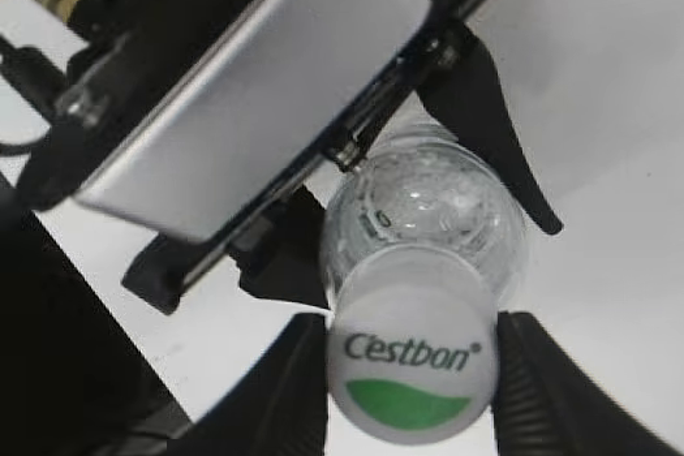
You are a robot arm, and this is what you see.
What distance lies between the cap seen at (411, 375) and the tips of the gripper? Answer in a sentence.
The cap seen at (411, 375) lies roughly 1.1 centimetres from the fingertips.
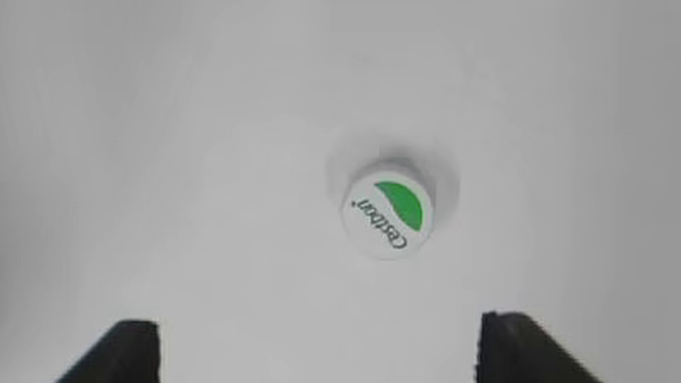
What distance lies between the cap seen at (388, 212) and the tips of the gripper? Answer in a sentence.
The cap seen at (388, 212) lies roughly 16.4 centimetres from the fingertips.
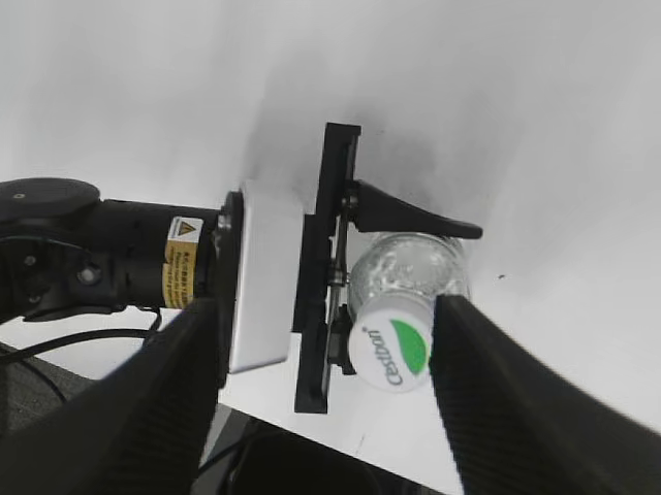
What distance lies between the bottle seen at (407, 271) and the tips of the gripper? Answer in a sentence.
The bottle seen at (407, 271) lies roughly 11.9 centimetres from the fingertips.
